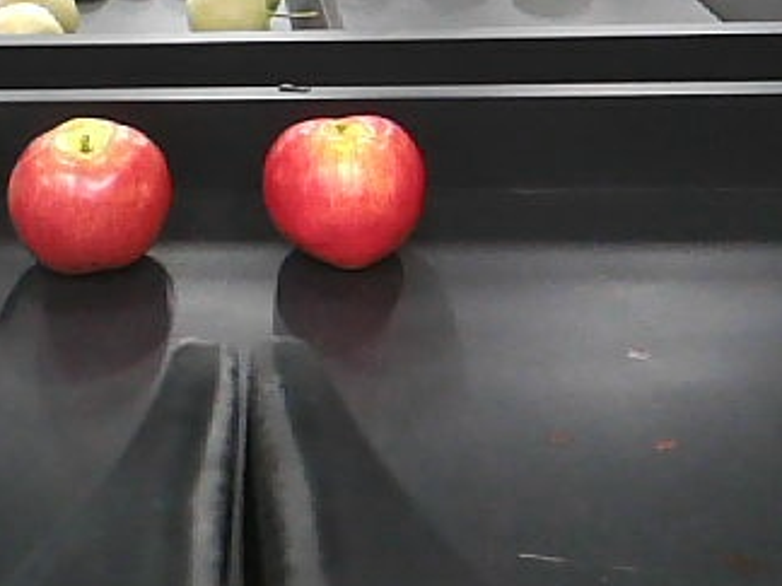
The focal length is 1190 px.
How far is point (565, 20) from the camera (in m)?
1.172
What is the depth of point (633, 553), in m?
0.495
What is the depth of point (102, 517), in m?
0.084
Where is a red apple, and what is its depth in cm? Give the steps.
Pixel: (88, 194)
Edges: (8, 196), (172, 196)
Size in the image = 172 - 8 = 164 px
True size ≈ 9.8 cm
Depth = focal length · true size / size in the image = 1190 · 9.8 / 164 = 71.1 cm
